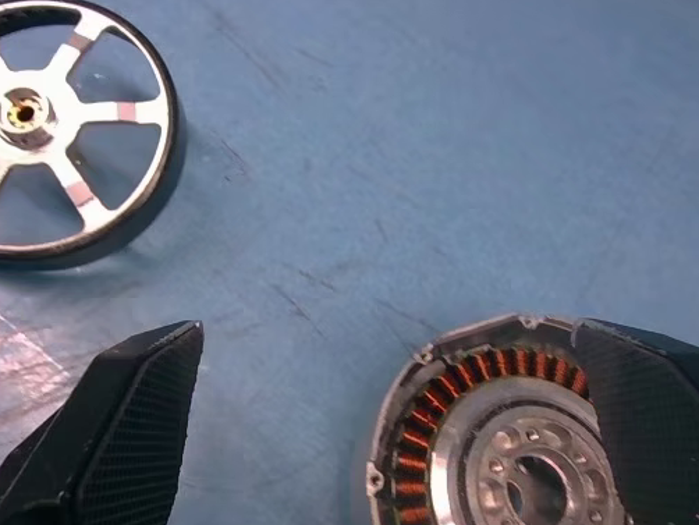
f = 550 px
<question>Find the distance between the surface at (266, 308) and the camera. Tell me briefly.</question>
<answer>About 18.3 centimetres from the camera.</answer>
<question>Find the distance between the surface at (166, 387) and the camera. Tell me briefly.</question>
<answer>About 8.3 centimetres from the camera.</answer>
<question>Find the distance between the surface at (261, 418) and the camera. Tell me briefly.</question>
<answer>About 16.5 centimetres from the camera.</answer>
